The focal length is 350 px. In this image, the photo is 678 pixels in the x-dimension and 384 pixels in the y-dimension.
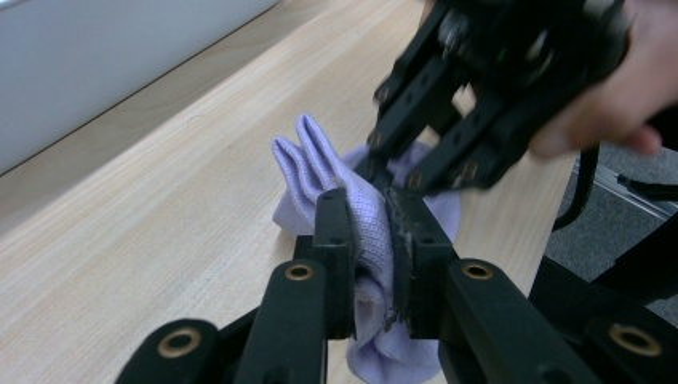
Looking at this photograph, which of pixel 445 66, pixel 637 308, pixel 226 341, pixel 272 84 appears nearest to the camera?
pixel 226 341

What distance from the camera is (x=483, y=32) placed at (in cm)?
12.7

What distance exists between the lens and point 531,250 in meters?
0.208

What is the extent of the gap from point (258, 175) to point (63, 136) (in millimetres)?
109

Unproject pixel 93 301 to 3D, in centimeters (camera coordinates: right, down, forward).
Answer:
(-11.0, 4.9, 15.4)

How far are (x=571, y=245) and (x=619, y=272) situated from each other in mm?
636

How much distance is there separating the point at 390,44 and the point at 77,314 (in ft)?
0.915

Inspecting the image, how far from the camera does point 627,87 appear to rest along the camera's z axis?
108 millimetres

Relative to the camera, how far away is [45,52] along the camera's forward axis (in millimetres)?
155

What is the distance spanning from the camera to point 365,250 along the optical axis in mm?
93

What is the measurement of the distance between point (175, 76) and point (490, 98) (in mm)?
200

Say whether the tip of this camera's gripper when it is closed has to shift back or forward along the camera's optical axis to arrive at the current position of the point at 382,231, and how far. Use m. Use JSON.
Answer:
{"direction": "back", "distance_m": 0.020}

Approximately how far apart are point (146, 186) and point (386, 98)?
0.135 meters

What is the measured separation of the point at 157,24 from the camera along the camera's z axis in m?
0.196

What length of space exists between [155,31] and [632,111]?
0.227 m

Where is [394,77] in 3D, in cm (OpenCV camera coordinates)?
(2.5, -5.3, 16.0)

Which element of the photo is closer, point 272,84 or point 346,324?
point 346,324

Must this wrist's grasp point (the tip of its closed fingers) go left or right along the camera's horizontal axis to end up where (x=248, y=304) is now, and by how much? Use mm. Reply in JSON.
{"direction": "left", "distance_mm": 53}

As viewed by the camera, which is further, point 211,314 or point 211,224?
point 211,224

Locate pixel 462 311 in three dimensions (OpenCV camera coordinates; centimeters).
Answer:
(2.1, 2.0, 6.0)

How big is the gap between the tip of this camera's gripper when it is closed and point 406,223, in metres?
0.032

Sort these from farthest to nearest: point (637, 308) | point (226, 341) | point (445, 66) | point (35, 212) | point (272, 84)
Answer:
point (637, 308)
point (272, 84)
point (35, 212)
point (445, 66)
point (226, 341)

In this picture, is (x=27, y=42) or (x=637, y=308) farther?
(x=637, y=308)

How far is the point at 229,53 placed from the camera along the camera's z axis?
253 millimetres

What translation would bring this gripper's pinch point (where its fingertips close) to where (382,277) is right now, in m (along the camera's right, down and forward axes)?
(0.002, 0.015, -0.023)

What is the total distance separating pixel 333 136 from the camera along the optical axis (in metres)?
0.229

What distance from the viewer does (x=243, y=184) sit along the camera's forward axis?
0.199m
